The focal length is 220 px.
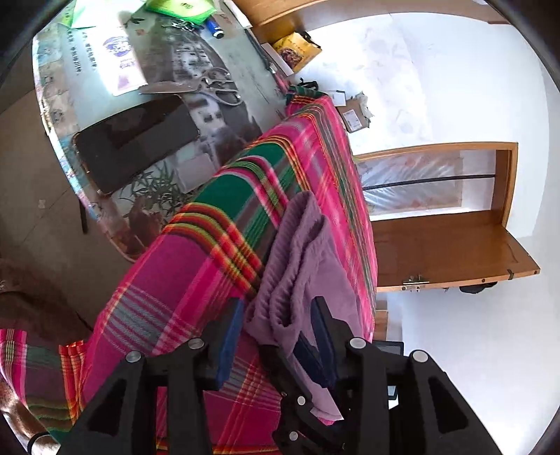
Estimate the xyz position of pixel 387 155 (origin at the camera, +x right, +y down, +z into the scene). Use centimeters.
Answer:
(78.4, -64.0, 128.7)

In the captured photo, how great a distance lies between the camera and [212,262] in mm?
125

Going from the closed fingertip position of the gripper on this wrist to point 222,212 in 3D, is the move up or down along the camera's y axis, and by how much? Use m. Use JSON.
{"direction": "up", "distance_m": 0.056}

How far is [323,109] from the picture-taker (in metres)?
0.38

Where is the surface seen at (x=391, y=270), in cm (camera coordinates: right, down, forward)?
(77.5, 17.0, 131.8)

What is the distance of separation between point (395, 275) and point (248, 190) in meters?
1.38

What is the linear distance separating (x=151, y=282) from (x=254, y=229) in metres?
0.09

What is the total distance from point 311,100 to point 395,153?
1112 millimetres

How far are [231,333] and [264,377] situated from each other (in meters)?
0.09

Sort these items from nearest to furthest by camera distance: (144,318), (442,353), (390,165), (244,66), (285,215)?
(144,318)
(285,215)
(244,66)
(442,353)
(390,165)

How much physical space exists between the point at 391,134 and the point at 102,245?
1564 mm

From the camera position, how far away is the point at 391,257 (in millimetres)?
1459

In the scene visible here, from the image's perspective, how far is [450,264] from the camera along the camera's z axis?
1096 millimetres

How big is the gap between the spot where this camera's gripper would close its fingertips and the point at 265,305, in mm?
16

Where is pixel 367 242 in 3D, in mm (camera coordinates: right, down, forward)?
(298, -11, 670)

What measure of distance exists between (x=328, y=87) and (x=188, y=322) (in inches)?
57.78

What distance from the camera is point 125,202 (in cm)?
17.4

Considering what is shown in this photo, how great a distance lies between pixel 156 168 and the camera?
20.5 cm

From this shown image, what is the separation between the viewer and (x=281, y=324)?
14.0 centimetres

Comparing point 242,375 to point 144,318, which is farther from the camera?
point 242,375

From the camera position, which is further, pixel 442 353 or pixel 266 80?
pixel 442 353

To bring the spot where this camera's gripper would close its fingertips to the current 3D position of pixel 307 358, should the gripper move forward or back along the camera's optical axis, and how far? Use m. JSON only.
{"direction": "forward", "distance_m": 0.032}

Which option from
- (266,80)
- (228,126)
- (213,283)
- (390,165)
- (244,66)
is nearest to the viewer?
(213,283)

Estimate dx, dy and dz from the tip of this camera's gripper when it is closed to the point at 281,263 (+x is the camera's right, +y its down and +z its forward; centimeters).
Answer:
(0.3, -2.1, 3.8)

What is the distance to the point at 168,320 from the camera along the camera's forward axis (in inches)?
3.72

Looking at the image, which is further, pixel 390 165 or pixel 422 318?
pixel 390 165

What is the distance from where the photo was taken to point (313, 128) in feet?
0.98
